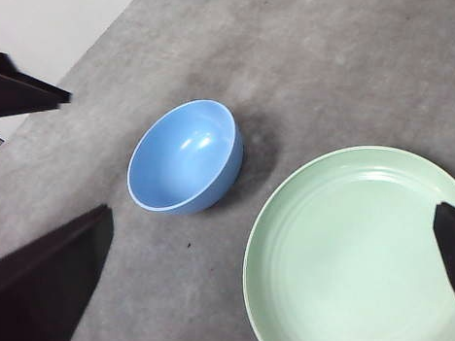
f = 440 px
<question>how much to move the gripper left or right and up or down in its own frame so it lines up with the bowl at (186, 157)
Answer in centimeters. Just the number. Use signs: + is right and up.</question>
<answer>-10.4, -16.7</answer>
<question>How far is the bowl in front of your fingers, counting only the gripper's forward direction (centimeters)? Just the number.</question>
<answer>36.3</answer>
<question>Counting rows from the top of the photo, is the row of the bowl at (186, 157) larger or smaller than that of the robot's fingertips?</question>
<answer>smaller</answer>
